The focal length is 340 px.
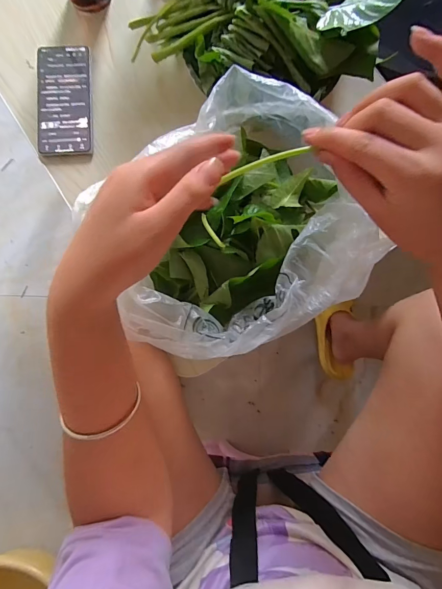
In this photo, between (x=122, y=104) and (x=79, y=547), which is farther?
(x=122, y=104)

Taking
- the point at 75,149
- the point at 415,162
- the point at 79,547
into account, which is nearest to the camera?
the point at 415,162

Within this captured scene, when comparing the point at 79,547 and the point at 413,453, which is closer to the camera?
the point at 79,547

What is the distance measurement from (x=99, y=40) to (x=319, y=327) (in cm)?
70.1

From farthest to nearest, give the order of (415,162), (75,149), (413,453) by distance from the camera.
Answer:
1. (75,149)
2. (413,453)
3. (415,162)

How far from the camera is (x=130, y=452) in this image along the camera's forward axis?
10.86 inches

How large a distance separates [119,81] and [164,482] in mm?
521

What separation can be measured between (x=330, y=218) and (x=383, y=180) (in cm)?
11.4

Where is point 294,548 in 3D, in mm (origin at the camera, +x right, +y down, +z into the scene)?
(83, 287, 381)

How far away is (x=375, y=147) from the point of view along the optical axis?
0.20m

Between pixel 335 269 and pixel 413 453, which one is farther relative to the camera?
pixel 413 453

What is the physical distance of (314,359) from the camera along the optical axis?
0.85m

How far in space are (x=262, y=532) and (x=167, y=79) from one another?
1.990 ft

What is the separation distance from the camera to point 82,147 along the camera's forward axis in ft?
1.53

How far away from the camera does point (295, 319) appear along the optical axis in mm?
332

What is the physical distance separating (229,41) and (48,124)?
0.877 feet

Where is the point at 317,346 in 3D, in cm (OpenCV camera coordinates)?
(24.1, 13.1, 84.3)

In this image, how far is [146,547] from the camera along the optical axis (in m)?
0.27

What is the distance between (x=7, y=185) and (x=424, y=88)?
3.277ft

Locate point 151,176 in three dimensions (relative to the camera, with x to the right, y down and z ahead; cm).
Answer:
(-4.2, -7.2, 20.5)

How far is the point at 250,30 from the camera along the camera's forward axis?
1.210 ft

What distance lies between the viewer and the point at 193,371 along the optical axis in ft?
1.42

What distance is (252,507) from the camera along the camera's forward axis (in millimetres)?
435
